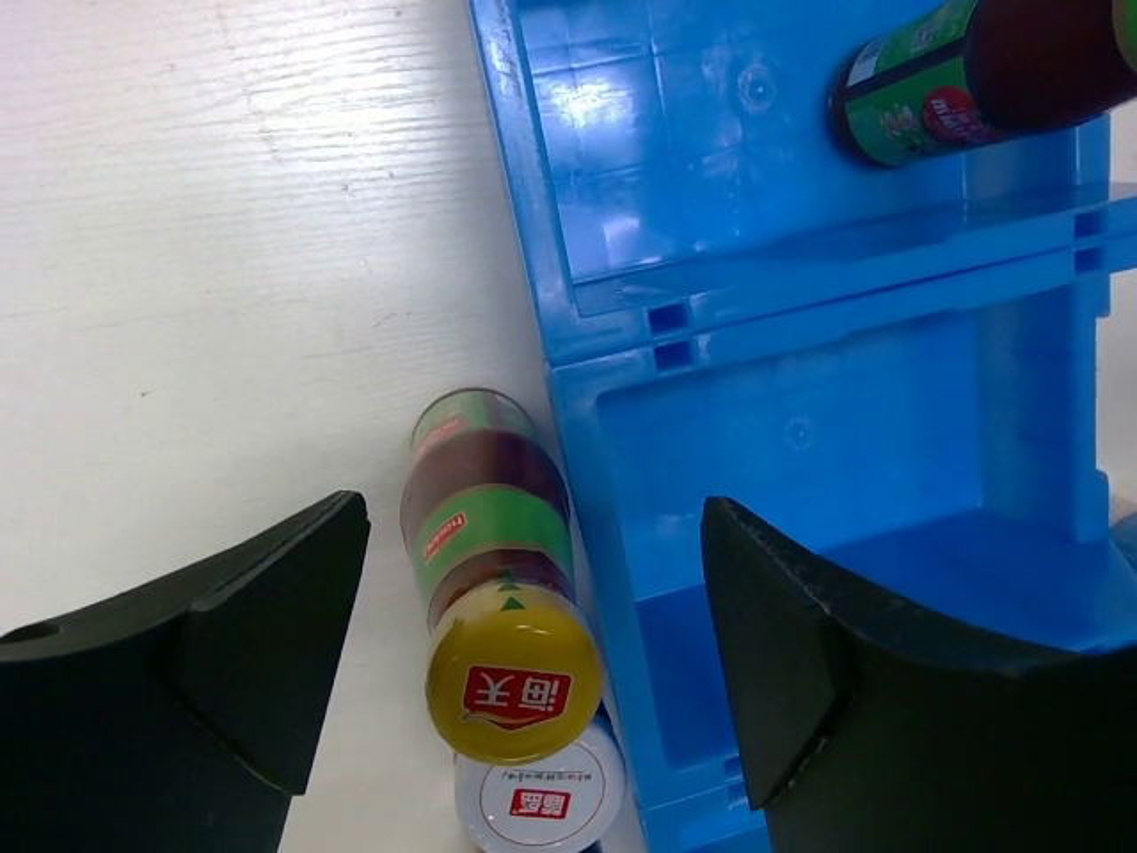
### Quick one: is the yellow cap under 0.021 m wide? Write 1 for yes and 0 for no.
0

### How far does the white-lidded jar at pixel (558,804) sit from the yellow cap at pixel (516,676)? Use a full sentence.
The straight-line distance between the yellow cap at pixel (516,676) and the white-lidded jar at pixel (558,804) is 0.149 m.

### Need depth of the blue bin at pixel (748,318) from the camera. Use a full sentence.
The distance between the lens and the blue bin at pixel (748,318) is 0.199 m.

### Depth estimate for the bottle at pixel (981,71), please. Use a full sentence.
The camera sees the bottle at pixel (981,71) at a depth of 0.216 m.

